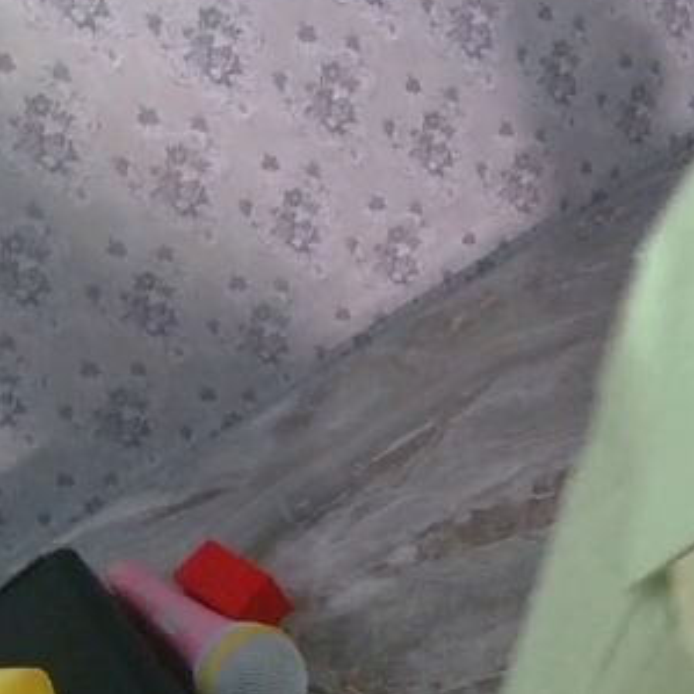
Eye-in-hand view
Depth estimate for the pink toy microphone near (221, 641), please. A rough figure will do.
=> The camera sees the pink toy microphone near (221, 641) at a depth of 43 cm.
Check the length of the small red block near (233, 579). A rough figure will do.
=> Measured end to end, the small red block near (233, 579) is approximately 7 cm.
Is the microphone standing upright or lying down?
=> It is lying on its side.
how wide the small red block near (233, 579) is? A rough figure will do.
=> In reality, the small red block near (233, 579) is 3 cm wide.
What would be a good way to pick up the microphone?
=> Grip it around its handle.
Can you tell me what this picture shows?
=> A pink microphone and a red block lie beside a dark object on a grey marbled surface, with floral-patterned wallpaper behind and something pale green on the right.
